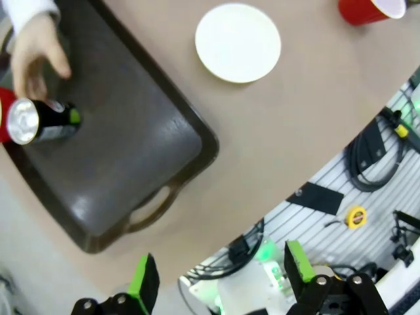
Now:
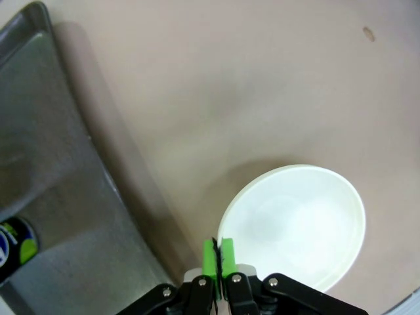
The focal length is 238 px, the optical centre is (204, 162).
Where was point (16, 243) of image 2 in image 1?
[65, 107]
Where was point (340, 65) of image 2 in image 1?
out of view
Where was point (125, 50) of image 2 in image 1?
out of view
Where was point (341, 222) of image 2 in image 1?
[253, 39]
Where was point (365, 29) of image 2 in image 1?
out of view
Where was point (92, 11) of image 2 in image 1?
out of view
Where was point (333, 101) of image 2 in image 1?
out of view
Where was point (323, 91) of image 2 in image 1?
out of view
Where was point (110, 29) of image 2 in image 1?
out of view
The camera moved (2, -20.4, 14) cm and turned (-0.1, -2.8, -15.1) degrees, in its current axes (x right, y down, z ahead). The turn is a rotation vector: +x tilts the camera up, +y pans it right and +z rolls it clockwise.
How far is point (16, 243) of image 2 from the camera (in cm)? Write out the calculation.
Match in image 1: (65, 107)
Lens distortion: too large to triangulate
Estimated depth ≈ 16.4 cm
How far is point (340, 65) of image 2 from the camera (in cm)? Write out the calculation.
Match in image 1: out of view, so can't triangulate
Estimated depth ≈ 17.8 cm
